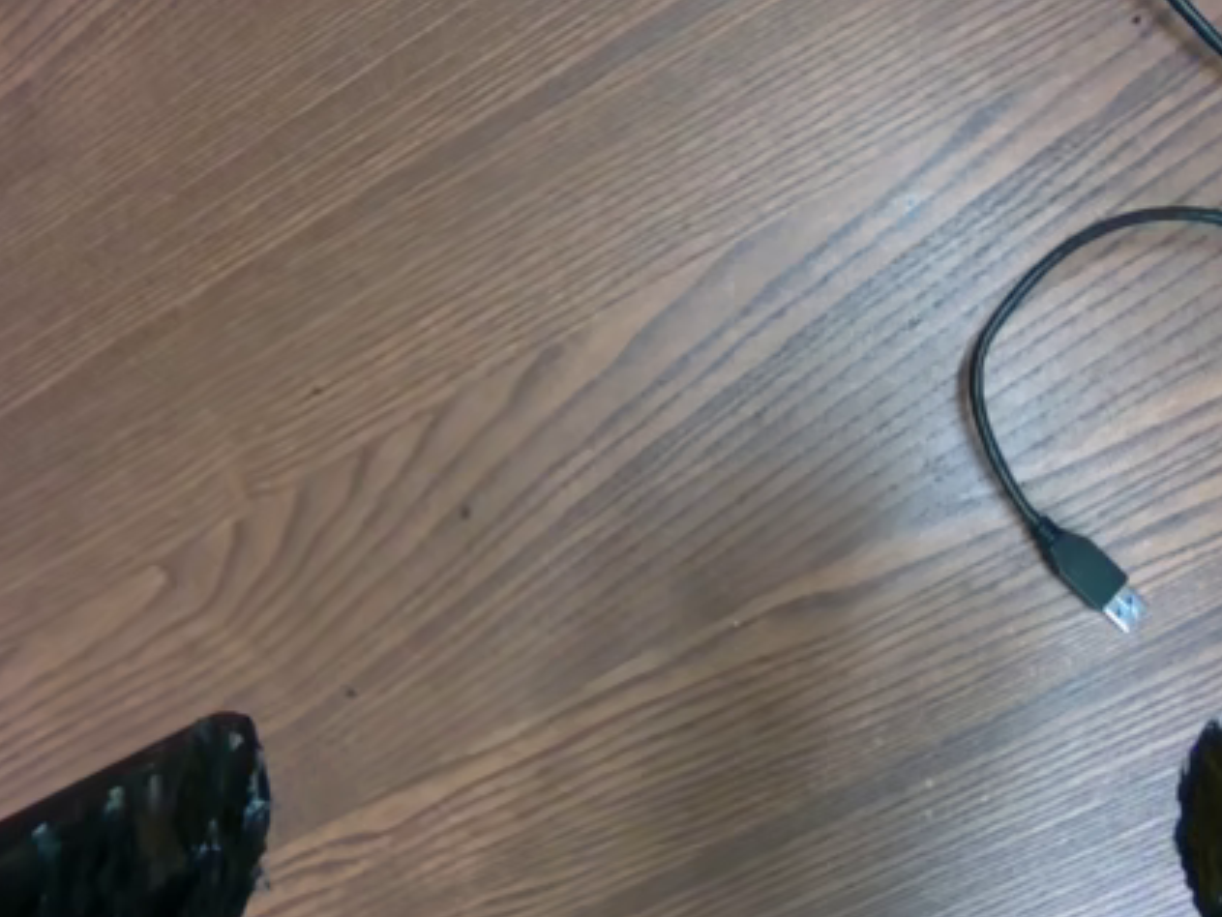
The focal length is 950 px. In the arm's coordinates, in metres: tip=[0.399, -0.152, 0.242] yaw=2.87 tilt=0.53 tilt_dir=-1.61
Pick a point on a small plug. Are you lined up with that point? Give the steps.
Small plug: pixel (1078, 564)
Going straight down, the gripper lands at: (825, 577)
Gap right in the picture ≈ 0.086 m
Gap up in the picture ≈ 0.006 m
Picture right, in the arm's axes = (cos(yaw), sin(yaw)) = (cos(2.87), sin(2.87)) = (-0.963, 0.268)
Picture up, in the arm's axes = (-sin(yaw), cos(yaw)) = (-0.268, -0.963)
Move = gap right × picture right + gap up × picture up = 0.086 × (-0.963, 0.268) + 0.006 × (-0.268, -0.963) = (-0.084, 0.017) m
Goal = tip + move = (0.399, -0.152) + (-0.084, 0.017) = (0.315, -0.135) m
Length of the move = √((-0.084)² + 0.017²) = 0.086 m
Lined up (within 0.02 m)? 0.086 ≥ 0.02, so no
